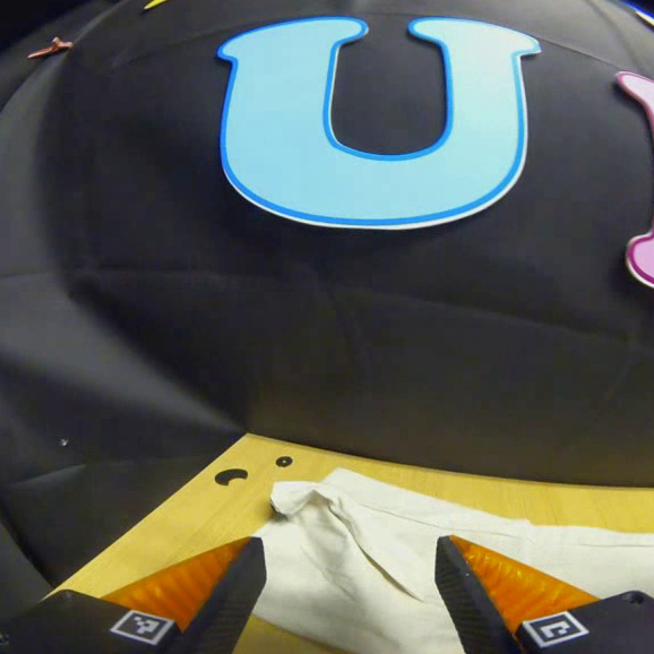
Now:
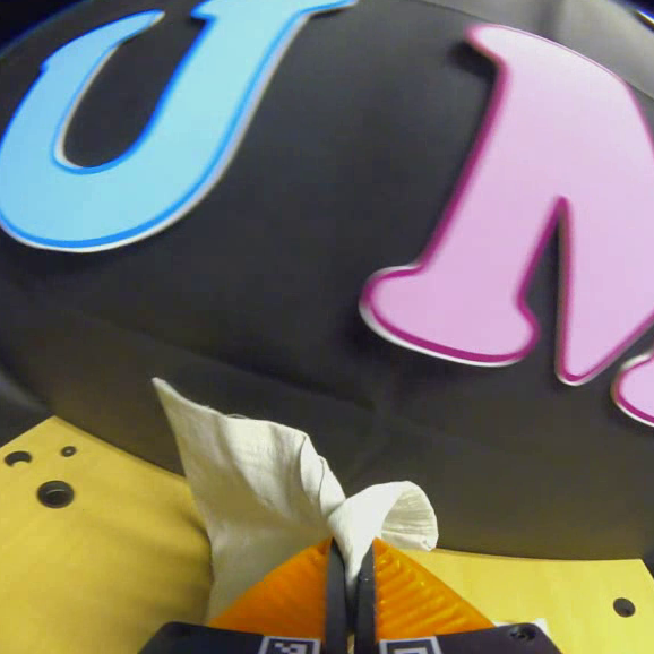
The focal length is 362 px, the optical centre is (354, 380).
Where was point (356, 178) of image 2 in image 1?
[607, 178]
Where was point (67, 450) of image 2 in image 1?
[282, 461]
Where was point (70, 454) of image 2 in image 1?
[287, 464]
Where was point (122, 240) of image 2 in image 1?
[448, 217]
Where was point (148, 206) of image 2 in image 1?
[469, 189]
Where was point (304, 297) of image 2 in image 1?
[594, 258]
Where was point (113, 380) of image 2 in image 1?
[405, 354]
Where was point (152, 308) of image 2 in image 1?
[470, 275]
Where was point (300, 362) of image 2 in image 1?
[592, 308]
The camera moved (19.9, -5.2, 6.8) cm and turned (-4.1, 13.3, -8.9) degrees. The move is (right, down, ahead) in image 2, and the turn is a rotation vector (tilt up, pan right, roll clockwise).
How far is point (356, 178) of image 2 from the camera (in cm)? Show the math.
Same point in image 1: (607, 178)
Lens distortion: too large to triangulate
Depth by eye ≈ 17.9 cm
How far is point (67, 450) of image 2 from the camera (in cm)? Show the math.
Same point in image 1: (282, 461)
Lens distortion: too large to triangulate
Depth by eye ≈ 40.4 cm
